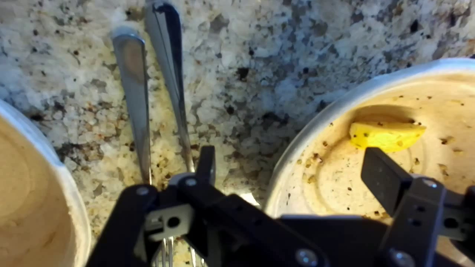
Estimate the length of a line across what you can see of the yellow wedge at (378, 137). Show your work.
True size ≈ 4.9 cm
Edge pixels: (350, 137), (419, 138)
Apparent size = √((419 - 350)² + (138 - 137)²) = 69 px
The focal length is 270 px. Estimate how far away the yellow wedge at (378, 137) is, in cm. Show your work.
Depth = focal length · true size / apparent size = 270 · 4.9 / 69 = 19.2 cm
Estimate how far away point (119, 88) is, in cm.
18.9
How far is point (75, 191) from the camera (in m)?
0.15
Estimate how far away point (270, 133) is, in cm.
21.5
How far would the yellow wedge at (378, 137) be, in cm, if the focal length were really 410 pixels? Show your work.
Depth = focal length · true size / apparent size = 410 · 4.9 / 69 = 29.1 cm
